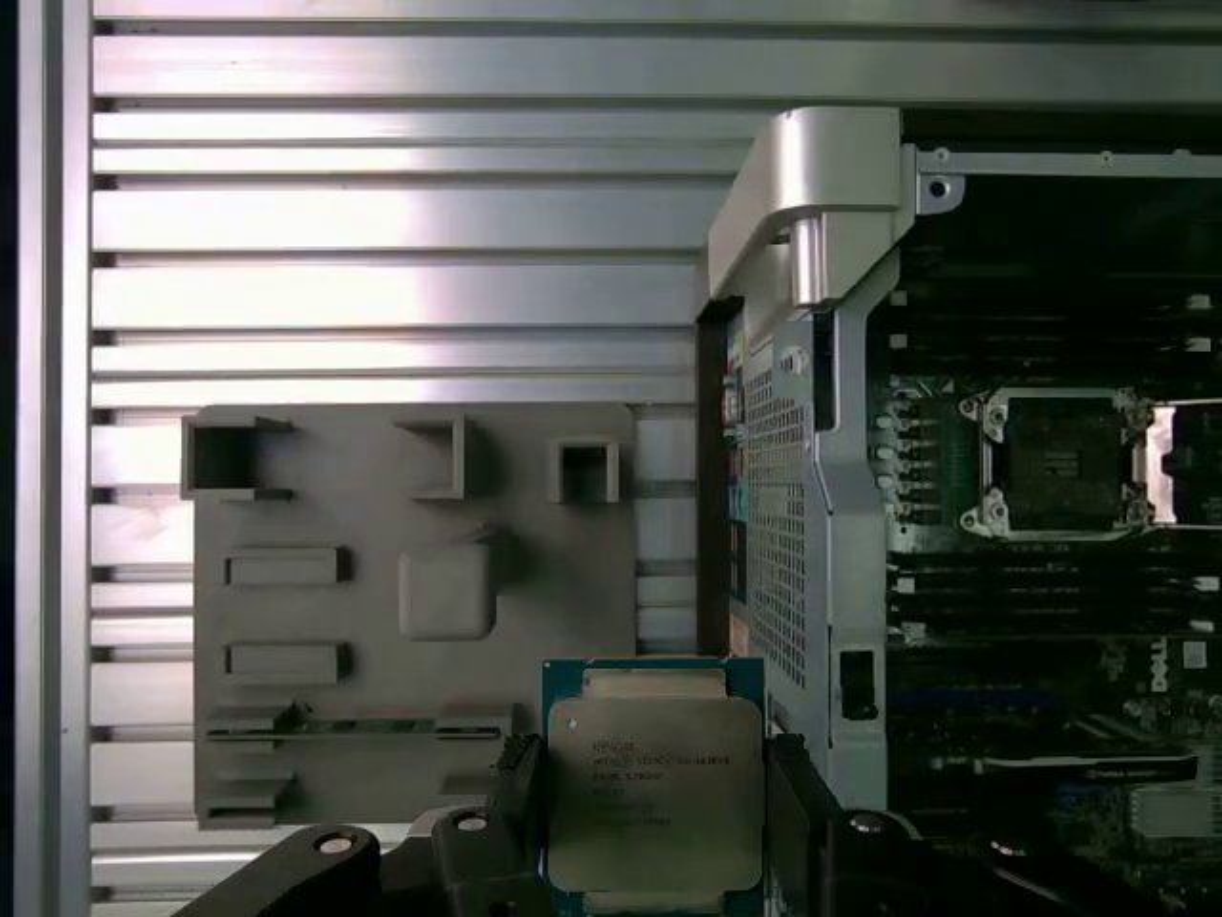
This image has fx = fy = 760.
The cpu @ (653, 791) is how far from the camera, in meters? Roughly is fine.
I'd say 0.15 m.

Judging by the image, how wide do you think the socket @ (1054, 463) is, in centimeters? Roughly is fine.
I'd say 6 cm.

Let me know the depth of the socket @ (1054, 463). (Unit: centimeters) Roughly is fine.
Close to 37 cm.

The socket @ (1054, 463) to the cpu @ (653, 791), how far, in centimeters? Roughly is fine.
The distance is about 31 cm.

